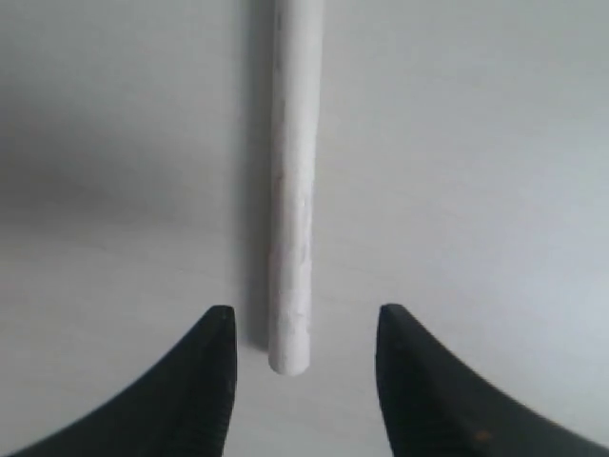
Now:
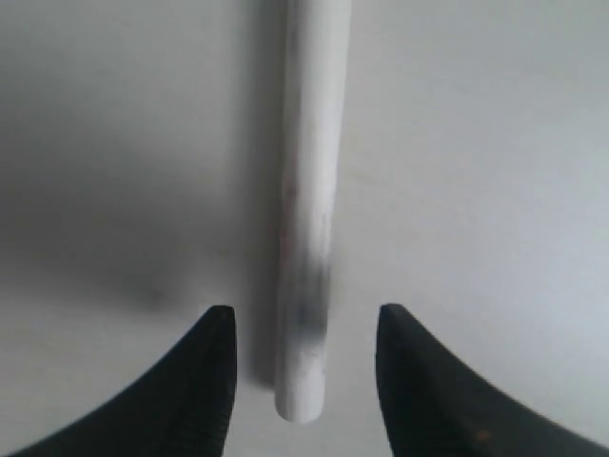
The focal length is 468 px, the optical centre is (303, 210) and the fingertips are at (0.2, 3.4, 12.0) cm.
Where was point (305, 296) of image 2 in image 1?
[293, 268]
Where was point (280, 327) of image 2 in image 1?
[271, 294]
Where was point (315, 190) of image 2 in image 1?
[297, 178]
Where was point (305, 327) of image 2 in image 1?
[293, 293]
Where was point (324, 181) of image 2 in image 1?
[304, 170]
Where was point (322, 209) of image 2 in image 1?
[303, 193]
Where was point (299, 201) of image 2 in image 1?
[284, 187]
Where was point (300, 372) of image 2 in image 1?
[288, 330]
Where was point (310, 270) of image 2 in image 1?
[296, 245]
